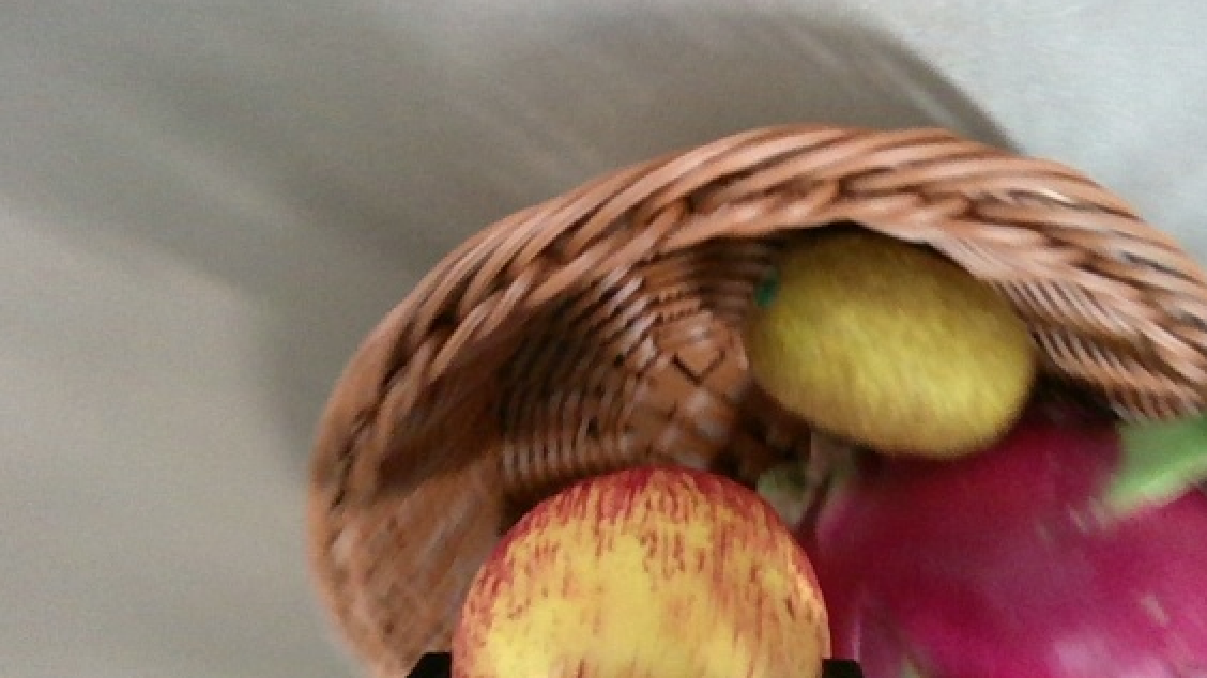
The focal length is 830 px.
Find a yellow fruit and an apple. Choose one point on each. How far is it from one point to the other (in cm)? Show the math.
Yellow fruit: pixel (887, 343), depth ≈ 17.2 cm
Apple: pixel (636, 672), depth ≈ 12.5 cm
Gap in the image plane ≈ 7.2 cm
Depth gap = 17.2 - 12.5 = 4.7 cm
Distance = sqrt(gap in the image plane^2 + depth gap^2) = sqrt(7.2^2 + 4.7^2) = 8.6 cm
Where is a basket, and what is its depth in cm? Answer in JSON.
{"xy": [538, 360], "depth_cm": 22.8}
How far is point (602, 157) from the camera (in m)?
0.212
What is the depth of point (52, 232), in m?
0.216
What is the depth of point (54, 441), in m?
0.256
